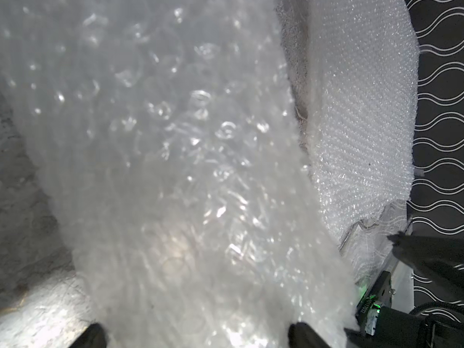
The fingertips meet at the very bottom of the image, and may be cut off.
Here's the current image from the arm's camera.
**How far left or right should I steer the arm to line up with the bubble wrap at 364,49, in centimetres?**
Right by 19.5 centimetres.

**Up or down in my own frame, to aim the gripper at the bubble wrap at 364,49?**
Up.

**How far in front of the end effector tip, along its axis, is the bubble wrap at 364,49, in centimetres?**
About 28.2 centimetres.

